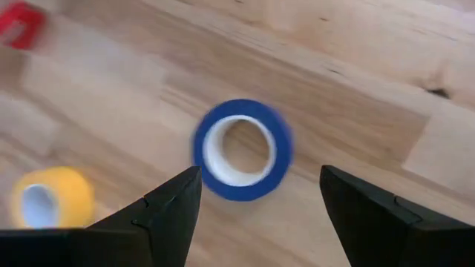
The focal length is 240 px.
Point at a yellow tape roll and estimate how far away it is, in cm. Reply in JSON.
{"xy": [53, 193], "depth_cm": 19.1}
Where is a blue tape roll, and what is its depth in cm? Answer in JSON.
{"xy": [241, 186], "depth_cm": 14.5}
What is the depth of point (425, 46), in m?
0.137
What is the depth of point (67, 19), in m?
0.204
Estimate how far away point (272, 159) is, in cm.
13.9
